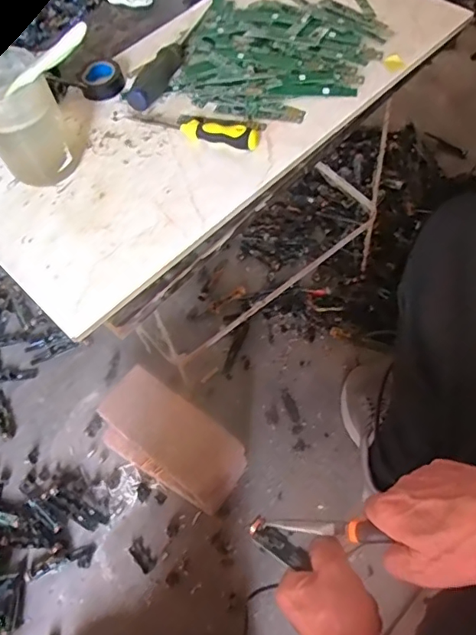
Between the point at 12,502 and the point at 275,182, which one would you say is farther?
the point at 12,502

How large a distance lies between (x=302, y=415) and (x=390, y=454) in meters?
0.206

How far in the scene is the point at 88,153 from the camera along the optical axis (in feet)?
1.852

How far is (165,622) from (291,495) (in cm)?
25.0

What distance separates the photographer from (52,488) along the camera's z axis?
813 millimetres

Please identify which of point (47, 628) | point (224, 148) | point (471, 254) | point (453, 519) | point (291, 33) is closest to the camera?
point (453, 519)

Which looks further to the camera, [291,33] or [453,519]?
[291,33]

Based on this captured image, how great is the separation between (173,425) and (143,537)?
0.177 meters

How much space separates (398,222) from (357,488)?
0.488 meters

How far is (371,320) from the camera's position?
2.968 ft

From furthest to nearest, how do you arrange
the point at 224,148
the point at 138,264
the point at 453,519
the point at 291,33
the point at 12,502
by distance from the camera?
the point at 12,502, the point at 291,33, the point at 224,148, the point at 138,264, the point at 453,519

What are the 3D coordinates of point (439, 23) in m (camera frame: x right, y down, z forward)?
(0.229, -0.333, 0.597)

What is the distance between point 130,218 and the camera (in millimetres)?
510

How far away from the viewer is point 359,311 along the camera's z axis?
0.910 m

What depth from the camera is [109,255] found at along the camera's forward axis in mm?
487

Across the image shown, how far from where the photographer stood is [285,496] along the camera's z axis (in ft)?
2.560

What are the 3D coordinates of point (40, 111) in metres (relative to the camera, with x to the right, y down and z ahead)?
(-0.182, -0.190, 0.492)

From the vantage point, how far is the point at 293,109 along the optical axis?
0.561 m

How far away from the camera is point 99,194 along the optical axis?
0.530 meters

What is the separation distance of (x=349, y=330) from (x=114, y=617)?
576 mm

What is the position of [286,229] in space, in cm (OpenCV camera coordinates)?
(9.6, -17.1, 102.1)

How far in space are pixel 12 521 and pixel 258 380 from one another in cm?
44.2

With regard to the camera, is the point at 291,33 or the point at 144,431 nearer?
the point at 291,33
